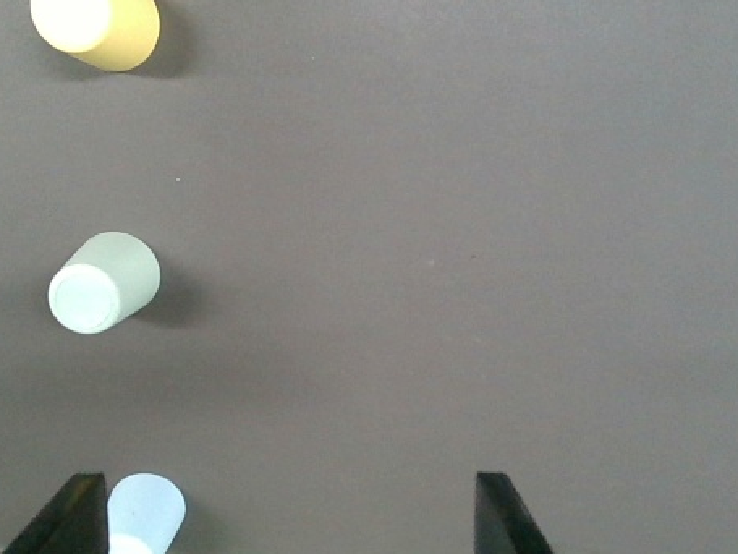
Need depth of the spot at pixel (680, 208) from the camera. Answer in inches. Roughly is fine. Tell me briefly. -> 22 in or so.
Need depth of the spot at pixel (711, 114) from the camera. Answer in inches. Roughly is fine. Tell me briefly. -> 22 in or so.
Need depth of the spot at pixel (541, 200) from the camera. Answer in inches. Roughly is fine. Tell me briefly. -> 22 in or so.
Need depth of the spot at pixel (675, 41) from the camera. Answer in inches. Roughly is fine. Tell me briefly. -> 21 in or so.
Need depth of the spot at pixel (549, 191) from the camera. Answer in inches. Roughly is fine. Tell me briefly. -> 22 in or so.
